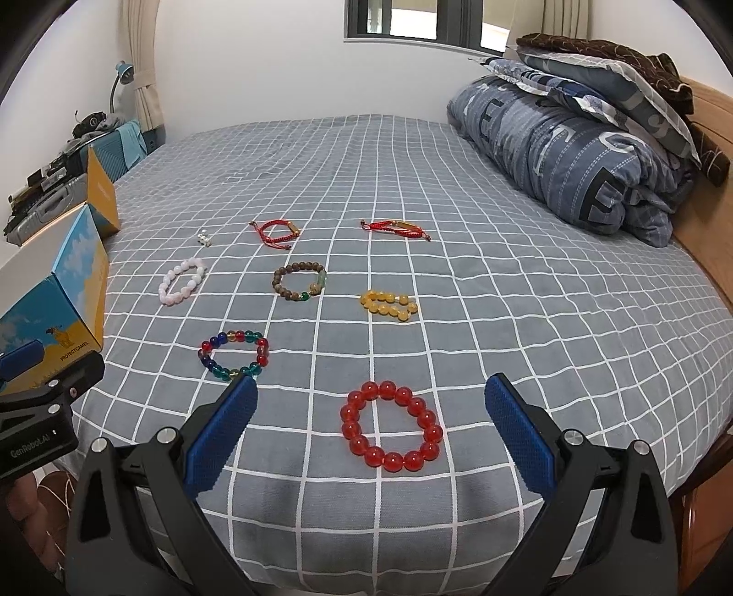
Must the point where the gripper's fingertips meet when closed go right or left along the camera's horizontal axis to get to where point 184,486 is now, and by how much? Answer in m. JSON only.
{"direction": "left", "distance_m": 0.047}

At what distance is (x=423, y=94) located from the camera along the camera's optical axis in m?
0.955

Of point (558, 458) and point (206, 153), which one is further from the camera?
point (206, 153)

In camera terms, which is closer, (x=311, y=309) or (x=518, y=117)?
(x=311, y=309)

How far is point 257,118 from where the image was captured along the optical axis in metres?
1.002

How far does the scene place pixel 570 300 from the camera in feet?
0.937

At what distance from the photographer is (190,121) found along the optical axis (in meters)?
0.956

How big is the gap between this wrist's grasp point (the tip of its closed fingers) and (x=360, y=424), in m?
0.081

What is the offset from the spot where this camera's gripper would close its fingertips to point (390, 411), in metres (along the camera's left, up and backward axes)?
(-0.011, -0.047, -0.068)

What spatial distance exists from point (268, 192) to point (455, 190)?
1.315 ft

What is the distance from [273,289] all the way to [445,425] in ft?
0.705

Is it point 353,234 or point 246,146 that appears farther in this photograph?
point 246,146

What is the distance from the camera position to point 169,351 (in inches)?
8.53

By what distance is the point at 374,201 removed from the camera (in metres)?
0.487

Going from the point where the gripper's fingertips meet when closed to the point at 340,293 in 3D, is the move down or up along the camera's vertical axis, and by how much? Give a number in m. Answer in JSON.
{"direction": "up", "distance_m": 0.042}

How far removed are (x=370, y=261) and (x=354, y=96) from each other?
3.372 ft

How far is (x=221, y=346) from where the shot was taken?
0.231 metres

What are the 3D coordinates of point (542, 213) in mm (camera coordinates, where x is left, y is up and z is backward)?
(-367, 185, -516)

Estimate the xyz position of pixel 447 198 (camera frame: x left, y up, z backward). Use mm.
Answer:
(-145, 199, -521)

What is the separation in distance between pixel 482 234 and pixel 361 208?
202mm

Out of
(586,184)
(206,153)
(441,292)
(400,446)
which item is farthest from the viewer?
(206,153)

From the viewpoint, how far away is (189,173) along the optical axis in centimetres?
70.2

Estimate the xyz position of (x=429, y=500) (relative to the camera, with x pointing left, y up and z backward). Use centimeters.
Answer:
(-3.5, -12.7, -14.2)

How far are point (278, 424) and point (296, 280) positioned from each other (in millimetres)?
163

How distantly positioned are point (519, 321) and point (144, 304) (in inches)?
17.02

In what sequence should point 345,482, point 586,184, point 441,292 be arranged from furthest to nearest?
point 586,184 → point 441,292 → point 345,482

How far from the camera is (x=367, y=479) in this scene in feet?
0.507
